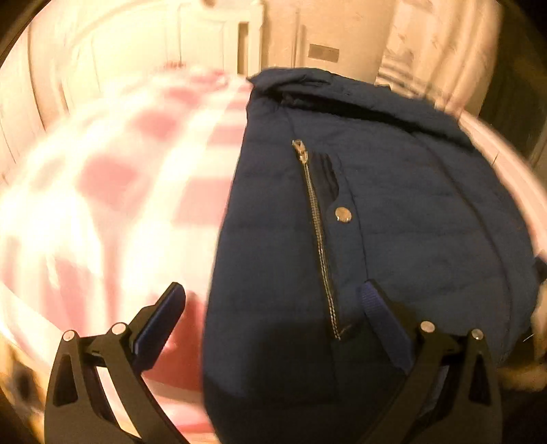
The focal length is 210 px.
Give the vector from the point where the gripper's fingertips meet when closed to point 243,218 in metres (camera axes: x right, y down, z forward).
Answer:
(-0.018, -0.039, 0.003)

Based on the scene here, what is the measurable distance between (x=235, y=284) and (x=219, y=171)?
0.386 ft

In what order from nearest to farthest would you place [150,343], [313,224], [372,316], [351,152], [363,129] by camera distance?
[150,343]
[372,316]
[313,224]
[351,152]
[363,129]

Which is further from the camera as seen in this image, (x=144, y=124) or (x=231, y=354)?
(x=144, y=124)

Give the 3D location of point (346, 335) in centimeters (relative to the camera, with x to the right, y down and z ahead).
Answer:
(3.8, 5.7, 9.4)

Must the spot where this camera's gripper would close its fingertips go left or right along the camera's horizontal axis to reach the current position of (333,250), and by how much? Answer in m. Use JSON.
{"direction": "right", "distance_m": 0.037}

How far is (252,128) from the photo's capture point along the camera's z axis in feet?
0.68

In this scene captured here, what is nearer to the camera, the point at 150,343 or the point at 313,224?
the point at 150,343

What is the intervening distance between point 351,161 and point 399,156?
0.07 meters

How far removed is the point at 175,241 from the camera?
13.6cm

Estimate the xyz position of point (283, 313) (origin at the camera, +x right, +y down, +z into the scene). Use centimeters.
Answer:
(0.5, 4.4, 10.0)

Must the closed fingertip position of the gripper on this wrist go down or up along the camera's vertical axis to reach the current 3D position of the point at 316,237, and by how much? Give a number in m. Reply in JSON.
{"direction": "up", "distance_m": 0.027}

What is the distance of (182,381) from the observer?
82 millimetres

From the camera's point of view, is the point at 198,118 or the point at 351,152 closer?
the point at 351,152

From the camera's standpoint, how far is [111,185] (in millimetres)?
141

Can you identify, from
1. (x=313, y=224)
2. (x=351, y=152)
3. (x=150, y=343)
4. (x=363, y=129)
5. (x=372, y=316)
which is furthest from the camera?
(x=363, y=129)

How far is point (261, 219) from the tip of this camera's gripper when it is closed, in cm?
3.9

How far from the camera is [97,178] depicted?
0.13m

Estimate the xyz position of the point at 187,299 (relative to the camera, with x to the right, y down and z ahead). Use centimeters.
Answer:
(-5.0, 4.4, 11.3)

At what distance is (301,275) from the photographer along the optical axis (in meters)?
0.11

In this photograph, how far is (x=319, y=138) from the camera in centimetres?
20.9

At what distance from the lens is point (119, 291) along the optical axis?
0.343 feet

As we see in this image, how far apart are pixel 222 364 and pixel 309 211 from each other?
10.8 cm

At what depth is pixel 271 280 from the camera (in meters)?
0.11

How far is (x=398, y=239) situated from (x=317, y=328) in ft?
0.27

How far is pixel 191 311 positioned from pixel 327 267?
8.3cm

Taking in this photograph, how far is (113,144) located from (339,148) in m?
0.23
